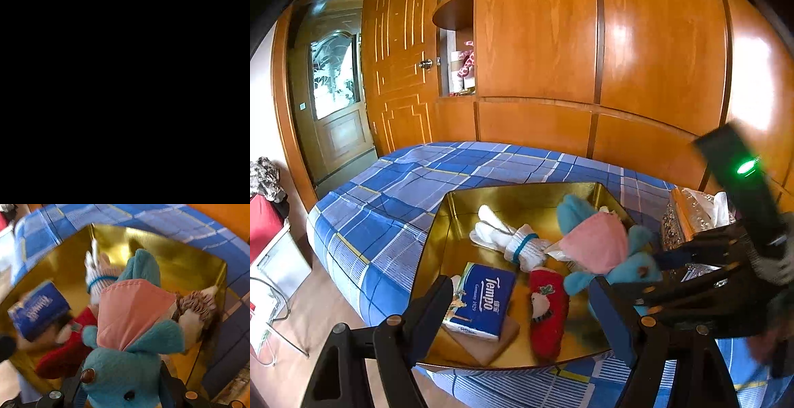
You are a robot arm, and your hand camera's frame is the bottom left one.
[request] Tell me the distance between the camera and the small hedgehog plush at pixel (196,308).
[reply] 178 mm
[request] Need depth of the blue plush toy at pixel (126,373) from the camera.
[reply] 89 mm
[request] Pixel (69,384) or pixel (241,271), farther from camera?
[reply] Pixel (241,271)
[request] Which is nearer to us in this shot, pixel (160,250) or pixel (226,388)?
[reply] Pixel (226,388)
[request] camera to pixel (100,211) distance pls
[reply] 446 mm
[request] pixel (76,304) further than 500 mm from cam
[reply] No
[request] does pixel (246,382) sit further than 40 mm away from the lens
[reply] Yes
